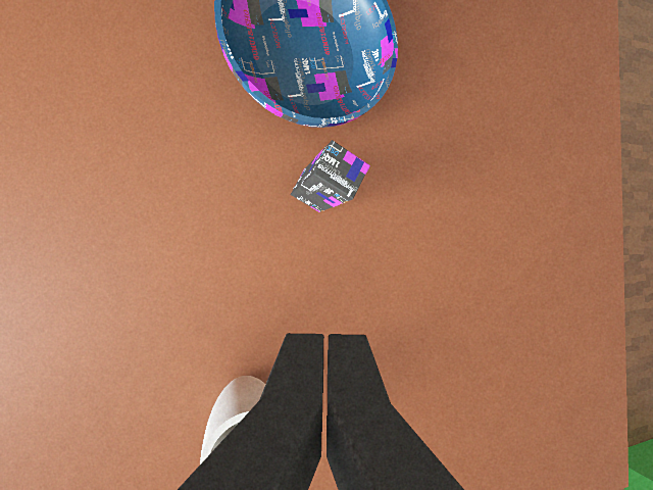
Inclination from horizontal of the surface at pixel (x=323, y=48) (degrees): 0
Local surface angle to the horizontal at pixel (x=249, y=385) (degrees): 83
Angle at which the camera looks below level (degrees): 72
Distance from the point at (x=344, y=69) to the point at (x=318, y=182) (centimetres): 14
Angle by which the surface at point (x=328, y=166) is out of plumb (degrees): 90
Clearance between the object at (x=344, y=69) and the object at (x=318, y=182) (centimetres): 3
